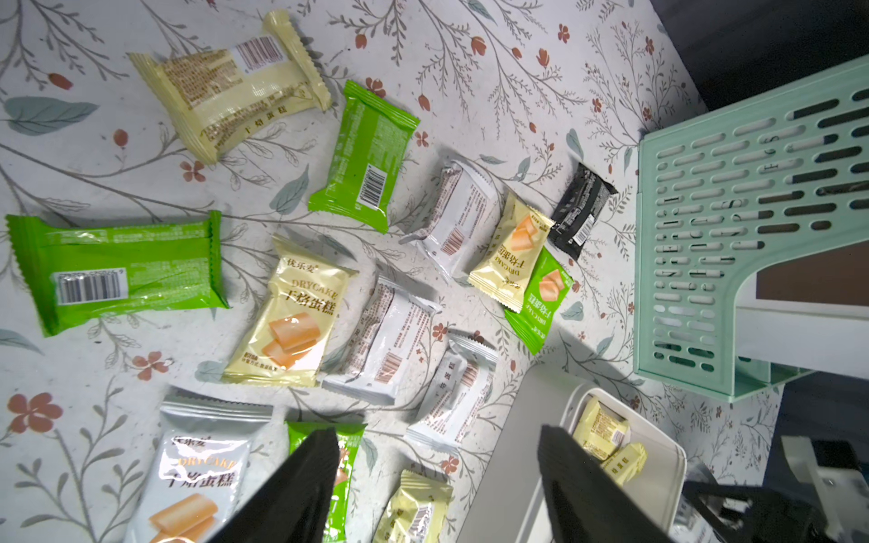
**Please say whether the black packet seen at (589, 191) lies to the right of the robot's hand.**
Yes.

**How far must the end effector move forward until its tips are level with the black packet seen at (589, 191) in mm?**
228 millimeters.

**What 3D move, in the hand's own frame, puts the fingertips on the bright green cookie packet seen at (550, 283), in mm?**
Right: 108 millimeters, down: 48 millimeters and forward: 183 millimeters.

